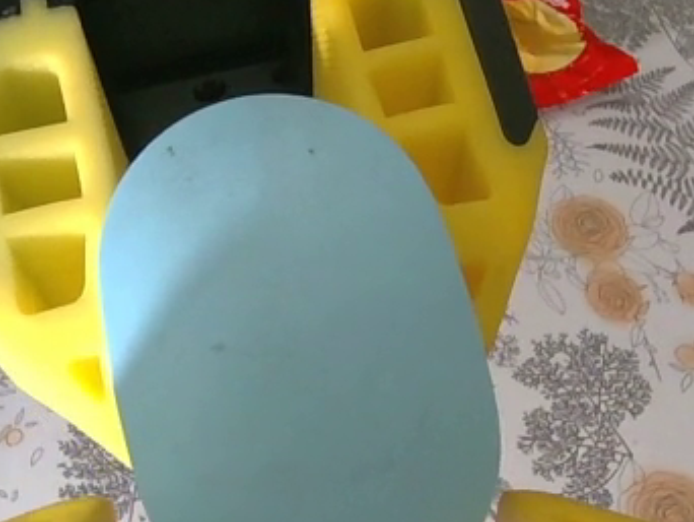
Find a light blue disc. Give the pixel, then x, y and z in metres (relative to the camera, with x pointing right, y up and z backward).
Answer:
(293, 356), at (-0.006, -0.010, -0.082)

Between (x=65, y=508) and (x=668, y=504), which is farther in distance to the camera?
(x=668, y=504)

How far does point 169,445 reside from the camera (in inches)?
3.17

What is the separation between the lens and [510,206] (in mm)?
107

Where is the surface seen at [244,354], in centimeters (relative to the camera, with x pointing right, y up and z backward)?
(-1.1, -1.0, -8.2)

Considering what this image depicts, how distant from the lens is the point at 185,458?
8.0 centimetres

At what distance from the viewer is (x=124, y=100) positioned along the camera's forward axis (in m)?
0.151

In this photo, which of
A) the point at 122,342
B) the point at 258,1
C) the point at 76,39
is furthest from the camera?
the point at 258,1

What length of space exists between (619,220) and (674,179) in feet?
0.147

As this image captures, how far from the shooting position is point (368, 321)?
0.274 ft

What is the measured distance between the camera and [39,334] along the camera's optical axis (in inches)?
3.82

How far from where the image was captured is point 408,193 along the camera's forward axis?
3.42 inches

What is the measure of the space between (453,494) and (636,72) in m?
0.421

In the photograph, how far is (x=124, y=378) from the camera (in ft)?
0.269

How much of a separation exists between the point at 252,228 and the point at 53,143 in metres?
0.036

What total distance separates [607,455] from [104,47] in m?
0.285

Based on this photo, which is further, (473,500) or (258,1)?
(258,1)

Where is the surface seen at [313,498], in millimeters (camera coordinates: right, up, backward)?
(-3, -24, -81)
